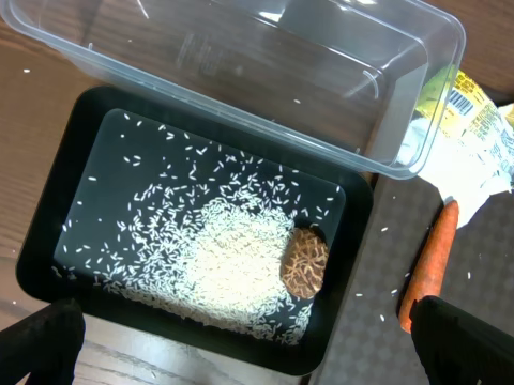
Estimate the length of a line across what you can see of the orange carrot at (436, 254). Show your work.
Physical size ≈ 13.8 cm
Edge pixels: (408, 332), (456, 202)
Size in pixels = √((456 − 408)² + (332 − 202)²) = 139 px
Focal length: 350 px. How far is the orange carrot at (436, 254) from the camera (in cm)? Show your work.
Depth = focal length × physical size / size in pixels = 350 × 13.8 / 139 = 34.7 cm
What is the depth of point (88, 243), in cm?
32.1
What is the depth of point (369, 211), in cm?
32.4
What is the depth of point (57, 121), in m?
0.324
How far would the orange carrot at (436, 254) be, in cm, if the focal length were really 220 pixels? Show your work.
Depth = focal length × physical size / size in pixels = 220 × 13.8 / 139 = 21.8 cm
